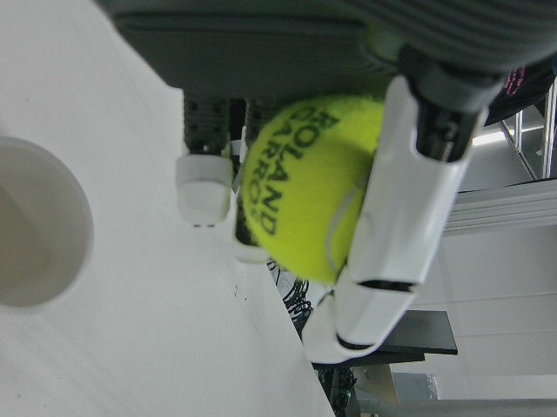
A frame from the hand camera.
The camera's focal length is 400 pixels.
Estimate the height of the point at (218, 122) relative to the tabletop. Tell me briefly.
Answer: It's 23.0 centimeters up.
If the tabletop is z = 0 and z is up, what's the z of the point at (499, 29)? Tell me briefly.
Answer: It's 30.0 centimeters up.
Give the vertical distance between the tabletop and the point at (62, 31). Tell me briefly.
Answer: It's 0.0 centimeters up.
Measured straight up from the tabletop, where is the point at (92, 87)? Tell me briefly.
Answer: It's 0.0 centimeters up.
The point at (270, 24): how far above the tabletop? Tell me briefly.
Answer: Its height is 26.5 centimeters.
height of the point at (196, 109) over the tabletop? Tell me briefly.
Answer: It's 22.6 centimeters up.
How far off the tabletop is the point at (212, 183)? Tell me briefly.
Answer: It's 22.4 centimeters up.
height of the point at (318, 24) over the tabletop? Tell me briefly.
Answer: Its height is 27.3 centimeters.
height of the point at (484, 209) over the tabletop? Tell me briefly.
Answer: Its height is 37.9 centimeters.
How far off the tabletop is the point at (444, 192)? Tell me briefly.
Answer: Its height is 29.1 centimeters.
